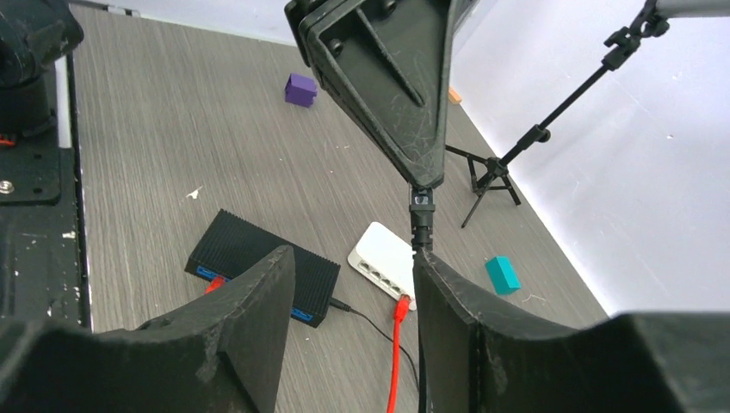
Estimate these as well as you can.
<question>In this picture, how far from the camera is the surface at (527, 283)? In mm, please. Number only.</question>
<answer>577</answer>
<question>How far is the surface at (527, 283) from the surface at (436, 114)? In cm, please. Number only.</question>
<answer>49.8</answer>
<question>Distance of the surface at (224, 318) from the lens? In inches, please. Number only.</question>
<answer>3.0</answer>
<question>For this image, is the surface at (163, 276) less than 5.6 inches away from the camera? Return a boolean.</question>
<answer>false</answer>
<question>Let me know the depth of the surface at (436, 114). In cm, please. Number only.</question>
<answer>16.1</answer>
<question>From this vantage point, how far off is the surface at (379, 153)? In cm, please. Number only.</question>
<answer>60.0</answer>
